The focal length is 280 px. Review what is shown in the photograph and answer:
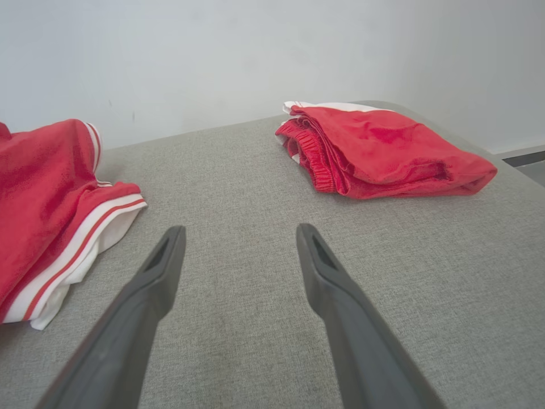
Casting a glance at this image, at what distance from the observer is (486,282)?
193mm

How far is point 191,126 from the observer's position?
1.946ft

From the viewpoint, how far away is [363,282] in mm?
195

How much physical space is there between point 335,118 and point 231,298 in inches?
8.85

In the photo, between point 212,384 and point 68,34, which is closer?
point 212,384

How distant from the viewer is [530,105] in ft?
2.326

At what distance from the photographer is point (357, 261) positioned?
207mm

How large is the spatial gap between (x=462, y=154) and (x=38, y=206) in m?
0.348

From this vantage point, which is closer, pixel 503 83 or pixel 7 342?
pixel 7 342

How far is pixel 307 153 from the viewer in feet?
0.873

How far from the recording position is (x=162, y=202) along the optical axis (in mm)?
273

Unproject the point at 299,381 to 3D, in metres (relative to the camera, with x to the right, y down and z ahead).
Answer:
(0.016, 0.100, 0.150)

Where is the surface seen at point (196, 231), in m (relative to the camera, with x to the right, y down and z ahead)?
(-0.066, 0.023, 0.238)

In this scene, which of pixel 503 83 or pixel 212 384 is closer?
pixel 212 384

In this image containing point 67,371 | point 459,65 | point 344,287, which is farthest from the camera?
point 459,65

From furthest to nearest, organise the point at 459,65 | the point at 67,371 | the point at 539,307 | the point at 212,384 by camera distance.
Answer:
the point at 459,65
the point at 539,307
the point at 212,384
the point at 67,371

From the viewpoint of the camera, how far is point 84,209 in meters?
0.216

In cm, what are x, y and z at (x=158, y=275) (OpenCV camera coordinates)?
(-3.5, 2.2, 8.1)

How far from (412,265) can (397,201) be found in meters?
0.069

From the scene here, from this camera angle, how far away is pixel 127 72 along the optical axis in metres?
0.517

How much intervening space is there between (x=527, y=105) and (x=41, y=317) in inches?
39.24

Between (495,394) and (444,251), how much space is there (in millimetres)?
96

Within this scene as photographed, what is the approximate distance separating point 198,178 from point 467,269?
0.255 meters
